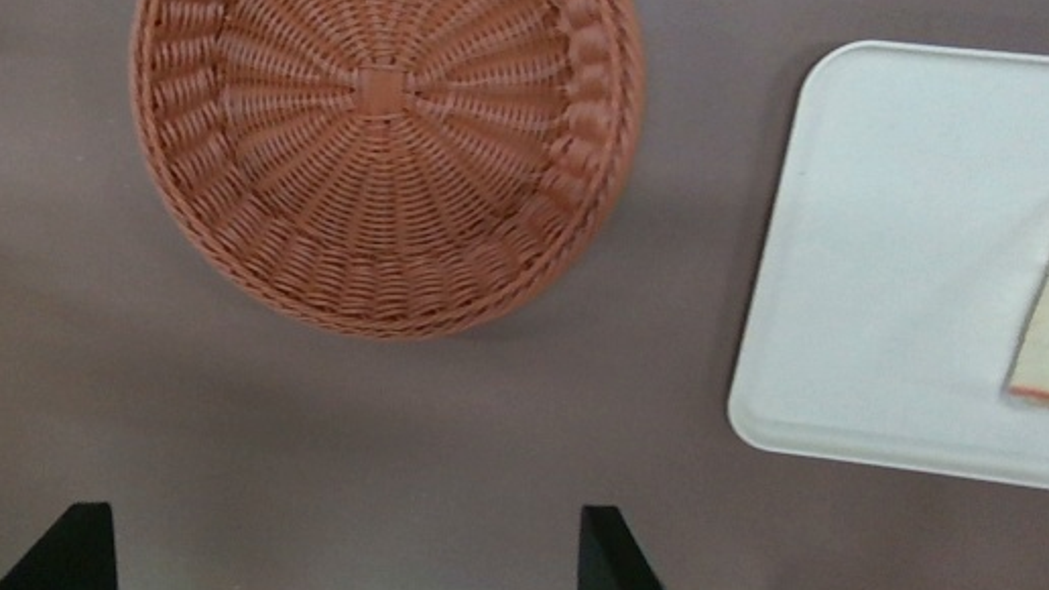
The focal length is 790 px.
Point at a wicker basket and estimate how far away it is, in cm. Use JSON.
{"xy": [389, 70], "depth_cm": 47.6}
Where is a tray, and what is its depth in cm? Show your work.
Pixel: (895, 255)
Opposite edges: (889, 467), (931, 46)
Size in the image = √((931 − 889)² + (467 − 46)²) = 423 px
True size ≈ 27.2 cm
Depth = focal length × true size / size in the image = 790 × 27.2 / 423 = 50.8 cm
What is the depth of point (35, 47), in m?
0.521
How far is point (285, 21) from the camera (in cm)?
47.6
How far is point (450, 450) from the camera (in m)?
0.568
